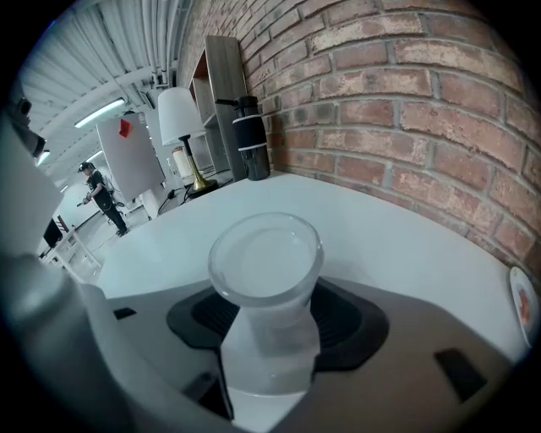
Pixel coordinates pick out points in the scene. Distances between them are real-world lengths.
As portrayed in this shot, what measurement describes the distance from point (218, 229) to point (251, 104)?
0.338m

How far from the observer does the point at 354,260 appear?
13.4cm

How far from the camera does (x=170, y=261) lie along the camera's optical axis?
0.168 m

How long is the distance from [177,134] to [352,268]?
1.679 feet

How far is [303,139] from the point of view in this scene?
12.48 inches

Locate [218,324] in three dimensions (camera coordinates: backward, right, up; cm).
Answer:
(-6.1, -3.4, -6.8)

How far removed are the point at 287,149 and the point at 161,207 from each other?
52.4cm

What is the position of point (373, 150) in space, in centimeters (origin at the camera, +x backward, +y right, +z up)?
(-19.6, 19.5, 12.5)

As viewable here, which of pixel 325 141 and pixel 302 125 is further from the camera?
pixel 302 125

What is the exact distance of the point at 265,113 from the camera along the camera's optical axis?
372 millimetres

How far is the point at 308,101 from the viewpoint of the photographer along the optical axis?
24.6cm

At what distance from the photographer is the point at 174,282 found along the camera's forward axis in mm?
137

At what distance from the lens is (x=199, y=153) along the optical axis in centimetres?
100.8

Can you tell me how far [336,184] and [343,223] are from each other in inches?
6.08

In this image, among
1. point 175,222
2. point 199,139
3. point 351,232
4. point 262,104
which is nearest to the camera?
point 351,232

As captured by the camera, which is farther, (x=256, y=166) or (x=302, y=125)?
(x=256, y=166)

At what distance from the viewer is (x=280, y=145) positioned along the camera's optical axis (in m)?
0.397
